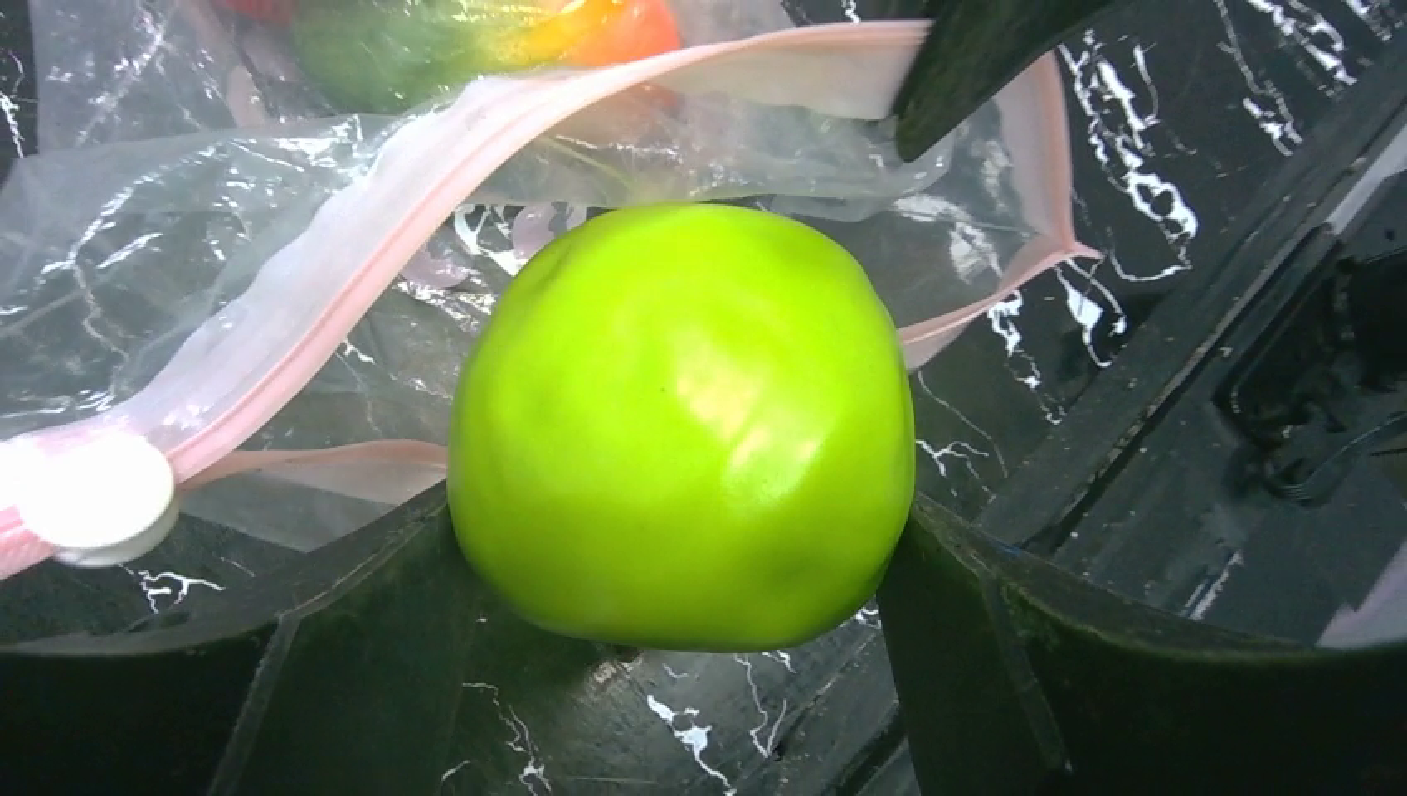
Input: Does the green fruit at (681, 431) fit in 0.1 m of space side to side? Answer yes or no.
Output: yes
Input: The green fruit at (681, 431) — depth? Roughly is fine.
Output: approximately 9 cm
